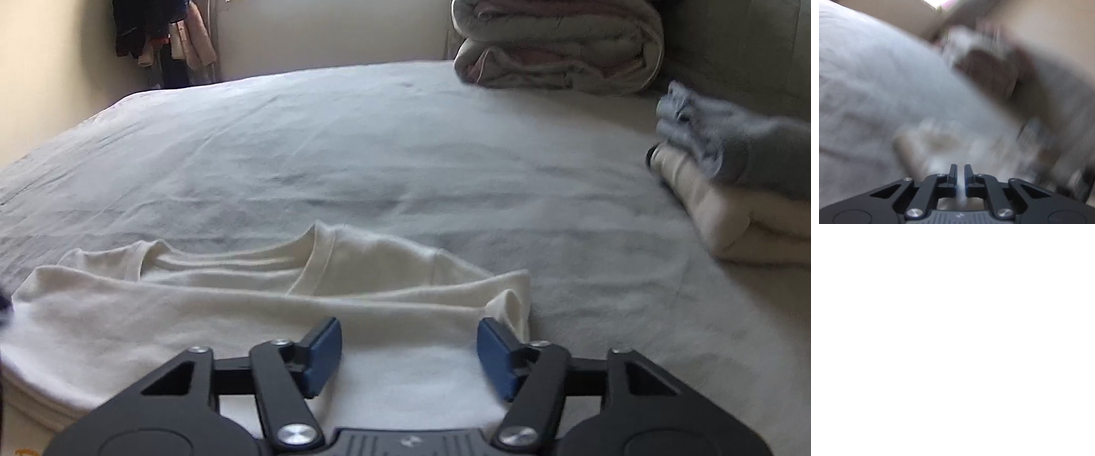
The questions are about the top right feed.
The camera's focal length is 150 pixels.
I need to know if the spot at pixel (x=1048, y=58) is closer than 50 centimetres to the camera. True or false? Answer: false
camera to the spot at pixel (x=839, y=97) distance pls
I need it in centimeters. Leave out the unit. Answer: 15.7
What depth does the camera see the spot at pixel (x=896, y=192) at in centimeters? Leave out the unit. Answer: 7.4
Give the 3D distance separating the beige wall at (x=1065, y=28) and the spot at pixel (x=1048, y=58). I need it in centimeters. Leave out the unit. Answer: 50.6
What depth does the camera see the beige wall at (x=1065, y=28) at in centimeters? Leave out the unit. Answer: 112.6
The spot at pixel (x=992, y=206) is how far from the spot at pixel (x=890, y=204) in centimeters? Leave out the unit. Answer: 5.0
